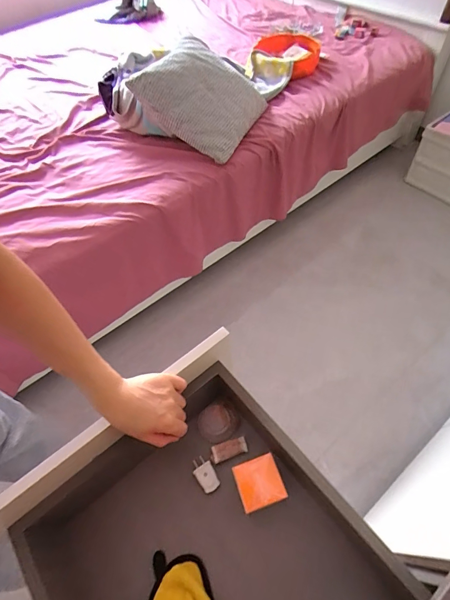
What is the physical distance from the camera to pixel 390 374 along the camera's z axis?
3.858 ft

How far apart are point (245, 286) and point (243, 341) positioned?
0.770 ft

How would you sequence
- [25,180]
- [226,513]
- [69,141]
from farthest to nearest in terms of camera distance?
[69,141], [25,180], [226,513]

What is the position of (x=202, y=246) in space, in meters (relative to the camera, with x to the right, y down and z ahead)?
(-0.081, -0.191, 1.245)

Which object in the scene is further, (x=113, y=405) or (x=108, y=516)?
(x=108, y=516)

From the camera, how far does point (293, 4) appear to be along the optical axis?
1.923 meters

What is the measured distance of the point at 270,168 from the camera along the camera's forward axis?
1.246 metres

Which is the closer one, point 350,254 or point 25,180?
point 25,180

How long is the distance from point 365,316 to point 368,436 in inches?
16.52

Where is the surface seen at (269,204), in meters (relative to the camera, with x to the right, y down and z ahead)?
(0.174, -0.372, 1.344)

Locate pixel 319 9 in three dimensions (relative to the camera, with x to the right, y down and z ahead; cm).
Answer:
(46.4, -143.2, 170.3)

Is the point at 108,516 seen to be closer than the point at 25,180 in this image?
Yes

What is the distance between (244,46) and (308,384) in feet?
5.106

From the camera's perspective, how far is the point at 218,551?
0.523 meters

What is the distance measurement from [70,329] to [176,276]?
819 millimetres

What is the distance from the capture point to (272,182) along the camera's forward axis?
129.1cm

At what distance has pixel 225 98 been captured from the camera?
3.564 ft

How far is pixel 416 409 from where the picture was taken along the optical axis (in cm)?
112.9

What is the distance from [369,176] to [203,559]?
161.0 centimetres

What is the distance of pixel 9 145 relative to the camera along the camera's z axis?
4.177 feet

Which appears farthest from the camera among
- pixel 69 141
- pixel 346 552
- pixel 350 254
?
pixel 350 254

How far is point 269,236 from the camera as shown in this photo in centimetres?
148.3

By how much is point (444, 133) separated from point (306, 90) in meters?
0.579
